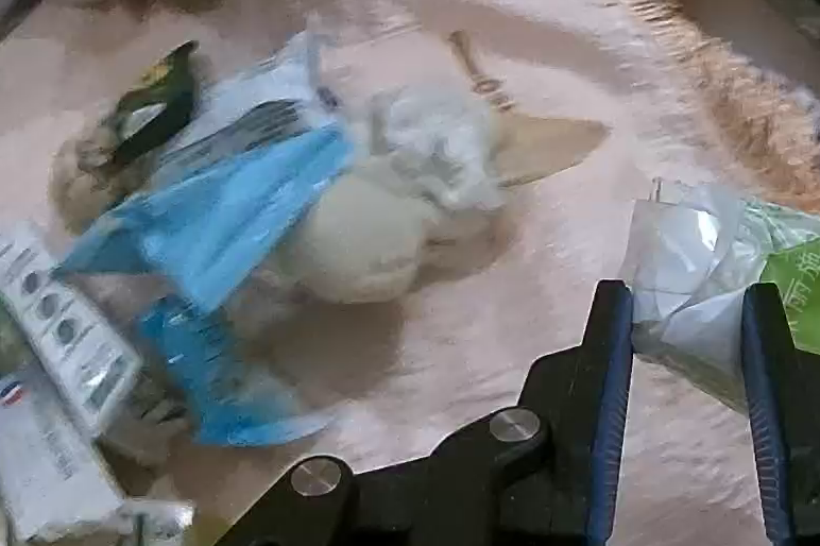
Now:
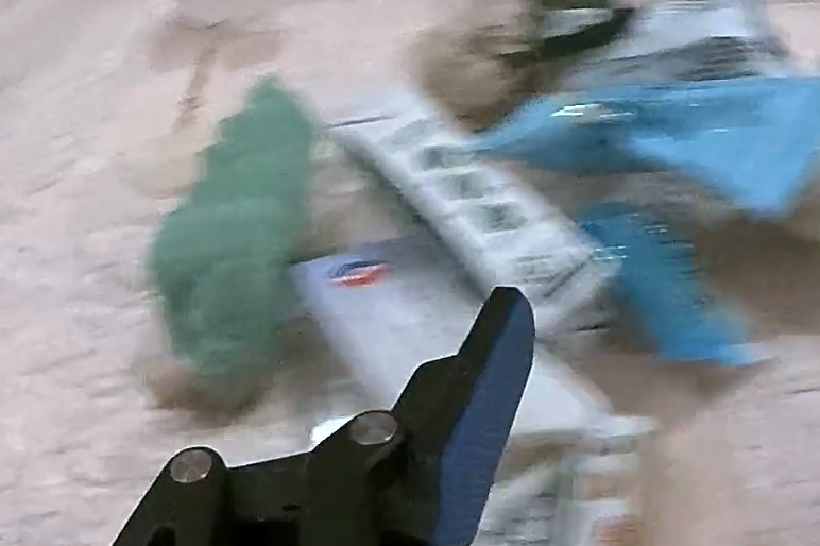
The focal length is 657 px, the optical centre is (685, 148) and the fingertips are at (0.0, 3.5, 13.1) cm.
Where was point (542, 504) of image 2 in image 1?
out of view
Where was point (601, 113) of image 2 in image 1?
[113, 221]
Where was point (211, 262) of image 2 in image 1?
out of view
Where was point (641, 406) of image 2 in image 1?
[205, 488]
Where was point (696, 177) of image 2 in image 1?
[169, 273]
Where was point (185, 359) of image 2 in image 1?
out of view
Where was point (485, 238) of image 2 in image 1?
[61, 352]
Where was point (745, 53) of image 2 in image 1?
[298, 112]
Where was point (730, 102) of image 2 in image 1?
[206, 186]
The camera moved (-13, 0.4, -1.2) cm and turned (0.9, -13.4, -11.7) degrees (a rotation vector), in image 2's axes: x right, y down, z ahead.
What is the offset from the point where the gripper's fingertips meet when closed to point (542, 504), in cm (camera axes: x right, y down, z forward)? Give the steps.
In image 1: out of view, so can't triangulate
Depth ≈ 16.6 cm
Right of the camera ≈ -4.1 cm
Down from the camera ≈ 10.2 cm
From the fingertips = (right, down, depth) − fingertips = (-4.1, 10.2, 16.6) − (0.0, 3.5, 13.1) = (-4.1, 6.7, 3.5) cm
Between the fingers? no
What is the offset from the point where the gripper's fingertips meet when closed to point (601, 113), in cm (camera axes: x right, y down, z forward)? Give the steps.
In image 1: (113, 221)
Lens distortion: too large to triangulate
Depth ≈ 21.9 cm
Right of the camera = (x − centre x) × depth / focal length = (601 − 685) × 21.9 / 657 = -2.8 cm
Down from the camera = (y − centre y) × depth / focal length = (113 − 148) × 21.9 / 657 = -1.2 cm
From the fingertips = (right, down, depth) − fingertips = (-2.8, -1.2, 21.9) − (0.0, 3.5, 13.1) = (-2.8, -4.7, 8.8) cm
Between the fingers? no
